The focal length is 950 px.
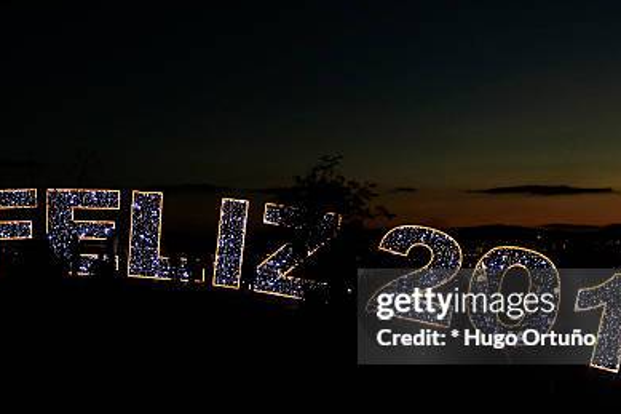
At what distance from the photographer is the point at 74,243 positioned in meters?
13.2

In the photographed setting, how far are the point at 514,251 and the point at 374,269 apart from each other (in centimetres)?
213

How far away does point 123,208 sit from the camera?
1287 centimetres

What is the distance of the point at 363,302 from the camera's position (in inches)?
518

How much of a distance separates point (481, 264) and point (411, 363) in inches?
62.6

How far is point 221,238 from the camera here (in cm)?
1255

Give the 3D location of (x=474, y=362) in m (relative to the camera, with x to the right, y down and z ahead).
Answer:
(2.19, 2.06, 12.77)

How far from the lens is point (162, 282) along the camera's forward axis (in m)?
13.4

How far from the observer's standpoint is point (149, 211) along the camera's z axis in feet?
41.4

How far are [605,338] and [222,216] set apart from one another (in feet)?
16.6

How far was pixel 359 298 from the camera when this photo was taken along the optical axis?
13.2 m

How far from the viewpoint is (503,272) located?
39.4 ft

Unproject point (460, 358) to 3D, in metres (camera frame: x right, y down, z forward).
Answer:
(1.99, 2.01, 12.69)

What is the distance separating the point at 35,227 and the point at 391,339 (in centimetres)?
504

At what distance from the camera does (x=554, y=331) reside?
1242cm

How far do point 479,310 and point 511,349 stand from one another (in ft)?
2.50

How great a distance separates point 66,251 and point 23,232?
86cm

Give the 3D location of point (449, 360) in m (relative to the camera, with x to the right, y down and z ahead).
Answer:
(1.83, 2.02, 12.63)
